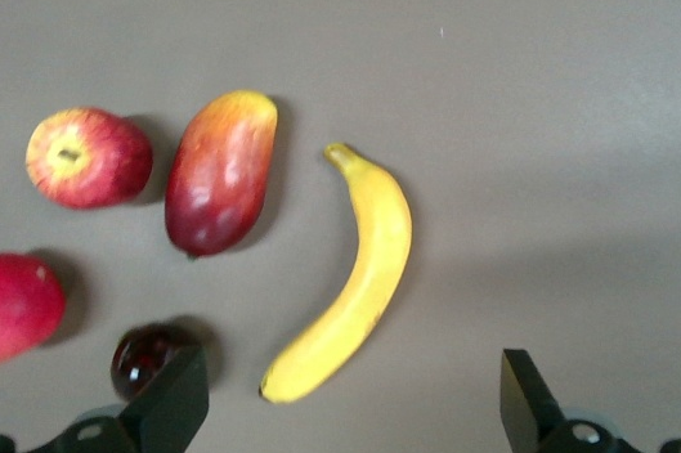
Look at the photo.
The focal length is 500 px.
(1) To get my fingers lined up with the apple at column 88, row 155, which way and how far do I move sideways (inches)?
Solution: left by 7.1
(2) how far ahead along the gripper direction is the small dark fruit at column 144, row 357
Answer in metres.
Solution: 0.161
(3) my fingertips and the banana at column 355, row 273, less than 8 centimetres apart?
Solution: no
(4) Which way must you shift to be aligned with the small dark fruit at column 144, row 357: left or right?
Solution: left
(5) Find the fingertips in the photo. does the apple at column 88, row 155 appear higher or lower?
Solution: higher
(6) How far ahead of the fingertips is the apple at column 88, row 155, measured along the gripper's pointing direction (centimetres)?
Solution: 16.1
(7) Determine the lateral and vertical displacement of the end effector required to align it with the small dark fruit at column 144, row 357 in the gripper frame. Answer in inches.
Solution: left by 5.9, down by 2.6
